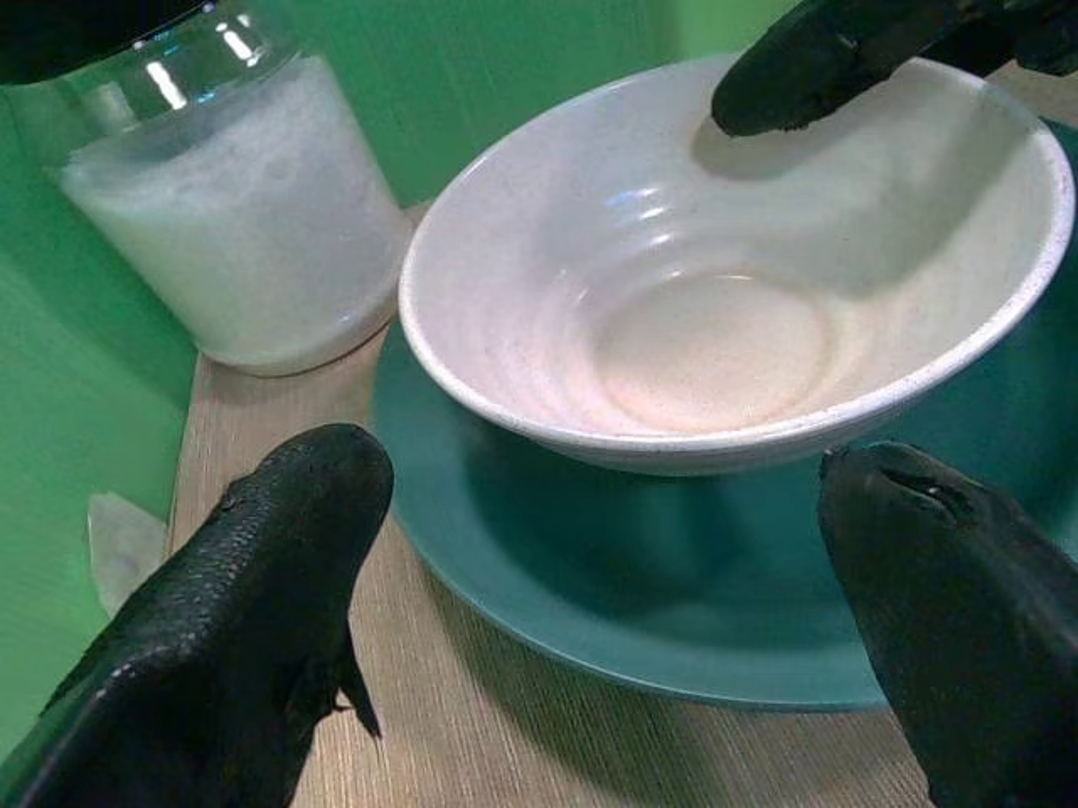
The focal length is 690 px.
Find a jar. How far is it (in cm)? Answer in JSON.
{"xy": [192, 127], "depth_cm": 23.2}
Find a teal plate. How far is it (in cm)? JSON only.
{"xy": [676, 588], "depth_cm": 16.9}
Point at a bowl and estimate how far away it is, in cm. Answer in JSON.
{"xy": [652, 293], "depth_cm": 23.9}
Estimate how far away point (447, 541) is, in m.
0.176
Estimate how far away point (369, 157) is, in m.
0.300
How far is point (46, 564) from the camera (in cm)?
21.0
